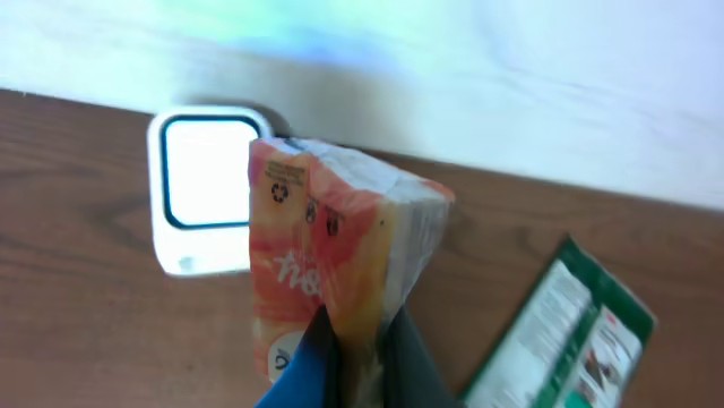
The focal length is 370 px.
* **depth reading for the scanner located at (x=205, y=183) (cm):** 27.4
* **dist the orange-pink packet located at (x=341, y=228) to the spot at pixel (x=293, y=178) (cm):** 2.6
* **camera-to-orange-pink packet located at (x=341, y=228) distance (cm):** 7.4
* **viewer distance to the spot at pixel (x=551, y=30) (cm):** 25.3
